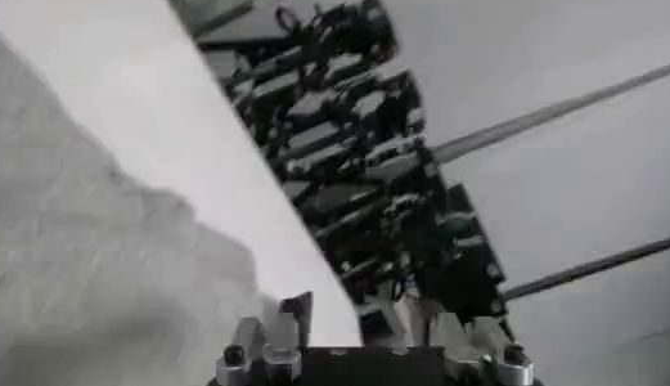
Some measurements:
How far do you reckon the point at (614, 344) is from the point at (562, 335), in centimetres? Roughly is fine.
About 53 centimetres.
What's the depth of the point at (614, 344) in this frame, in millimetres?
Looks like 3168 millimetres.
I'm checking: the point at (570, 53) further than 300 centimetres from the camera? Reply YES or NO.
NO
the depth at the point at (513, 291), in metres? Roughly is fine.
About 2.63 metres.
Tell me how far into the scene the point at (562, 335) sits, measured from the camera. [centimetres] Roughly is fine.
Maybe 300 centimetres.
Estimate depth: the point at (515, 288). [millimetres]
Around 2623 millimetres.
